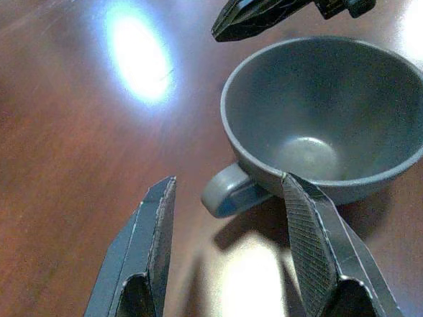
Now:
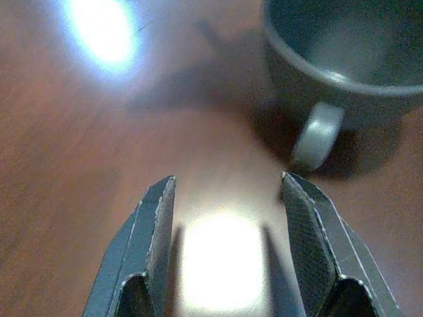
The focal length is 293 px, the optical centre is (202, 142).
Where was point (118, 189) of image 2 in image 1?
hidden
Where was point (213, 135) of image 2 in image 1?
hidden
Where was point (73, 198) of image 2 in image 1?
[104, 229]
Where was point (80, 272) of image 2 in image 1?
hidden
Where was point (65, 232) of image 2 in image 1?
[97, 258]
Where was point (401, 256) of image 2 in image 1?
[398, 289]
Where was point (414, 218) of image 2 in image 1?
[414, 251]
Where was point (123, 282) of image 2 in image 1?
on the gripper
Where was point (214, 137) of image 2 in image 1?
hidden
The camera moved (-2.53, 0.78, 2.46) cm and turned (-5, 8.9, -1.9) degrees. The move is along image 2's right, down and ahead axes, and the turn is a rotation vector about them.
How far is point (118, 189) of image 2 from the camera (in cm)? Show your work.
Same point in image 1: hidden, so can't triangulate
Estimated depth ≈ 16.8 cm
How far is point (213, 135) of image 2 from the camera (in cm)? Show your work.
Same point in image 1: hidden, so can't triangulate
Estimated depth ≈ 18.7 cm
